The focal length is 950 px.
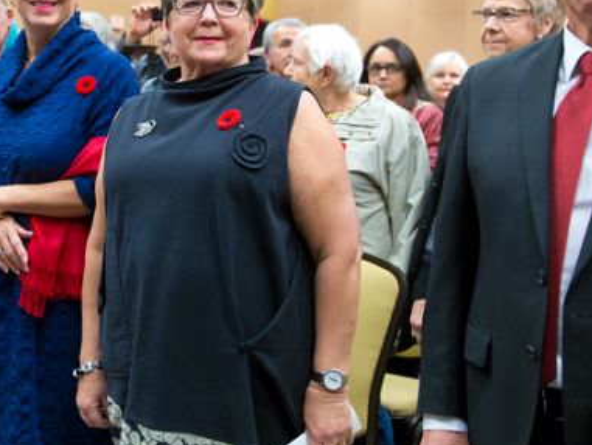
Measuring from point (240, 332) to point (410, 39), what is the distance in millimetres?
15808

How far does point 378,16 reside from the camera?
17.4 m

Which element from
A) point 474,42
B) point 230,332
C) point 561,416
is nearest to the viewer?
point 561,416

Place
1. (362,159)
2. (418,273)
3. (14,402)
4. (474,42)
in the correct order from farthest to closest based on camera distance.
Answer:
1. (474,42)
2. (362,159)
3. (418,273)
4. (14,402)

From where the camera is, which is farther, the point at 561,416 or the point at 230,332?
the point at 230,332

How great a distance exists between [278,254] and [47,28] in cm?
87

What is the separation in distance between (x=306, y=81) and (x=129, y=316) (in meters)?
1.79

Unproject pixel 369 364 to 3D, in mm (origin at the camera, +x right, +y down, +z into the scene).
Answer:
(165, 327, 2206)

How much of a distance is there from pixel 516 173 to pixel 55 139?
1.12m

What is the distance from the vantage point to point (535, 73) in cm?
138

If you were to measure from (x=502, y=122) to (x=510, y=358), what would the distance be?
0.33 meters

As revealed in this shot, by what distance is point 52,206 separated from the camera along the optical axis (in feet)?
6.67

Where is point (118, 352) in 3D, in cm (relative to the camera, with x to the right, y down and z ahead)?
(-33, 24, 175)

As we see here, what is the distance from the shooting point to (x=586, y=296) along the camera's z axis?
1.23m

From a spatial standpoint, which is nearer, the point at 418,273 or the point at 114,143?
the point at 114,143

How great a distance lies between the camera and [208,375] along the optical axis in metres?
1.63

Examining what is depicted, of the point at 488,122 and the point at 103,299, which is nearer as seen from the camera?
the point at 488,122

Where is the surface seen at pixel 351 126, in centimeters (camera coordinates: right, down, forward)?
(19, -33, 329)

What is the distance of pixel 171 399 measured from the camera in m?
1.64

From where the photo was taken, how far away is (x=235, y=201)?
64.2 inches

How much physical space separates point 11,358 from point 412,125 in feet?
5.83

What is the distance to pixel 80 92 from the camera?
6.88 feet

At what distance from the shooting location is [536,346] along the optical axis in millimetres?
1271
